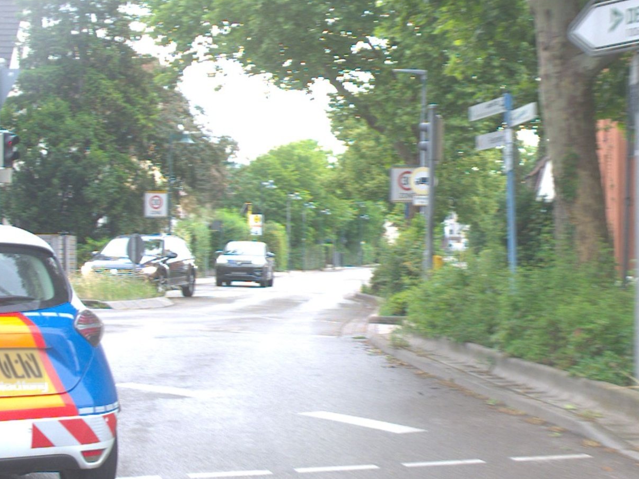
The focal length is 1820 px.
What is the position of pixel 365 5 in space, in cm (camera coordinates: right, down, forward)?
(106, -543, 4251)

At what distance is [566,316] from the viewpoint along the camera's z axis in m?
15.3

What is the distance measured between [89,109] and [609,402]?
5292cm

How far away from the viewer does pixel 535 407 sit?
45.3 feet

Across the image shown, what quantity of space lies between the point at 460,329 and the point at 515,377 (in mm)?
2590

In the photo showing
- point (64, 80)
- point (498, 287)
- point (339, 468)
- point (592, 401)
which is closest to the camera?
point (339, 468)

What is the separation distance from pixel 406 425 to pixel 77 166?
4947 cm

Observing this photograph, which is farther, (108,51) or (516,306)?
(108,51)

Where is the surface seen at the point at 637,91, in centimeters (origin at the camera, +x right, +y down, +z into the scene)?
(377, -175, 2162)

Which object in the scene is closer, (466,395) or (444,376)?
(466,395)

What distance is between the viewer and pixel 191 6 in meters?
45.7

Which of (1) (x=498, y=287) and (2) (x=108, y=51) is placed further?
(2) (x=108, y=51)

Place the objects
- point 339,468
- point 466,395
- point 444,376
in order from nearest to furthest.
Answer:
point 339,468 → point 466,395 → point 444,376

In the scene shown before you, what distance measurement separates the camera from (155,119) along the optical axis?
210 ft

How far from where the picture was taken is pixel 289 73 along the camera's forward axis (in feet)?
145

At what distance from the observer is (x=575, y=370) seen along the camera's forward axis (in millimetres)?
14416

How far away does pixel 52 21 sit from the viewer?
217ft

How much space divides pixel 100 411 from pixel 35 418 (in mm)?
350

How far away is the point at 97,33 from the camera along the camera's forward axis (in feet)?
213

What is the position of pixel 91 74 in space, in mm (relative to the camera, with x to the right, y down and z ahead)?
(-8176, -5861, 65085)

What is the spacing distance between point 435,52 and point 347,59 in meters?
9.76

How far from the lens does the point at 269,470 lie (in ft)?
36.0

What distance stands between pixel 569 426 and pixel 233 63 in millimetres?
37815
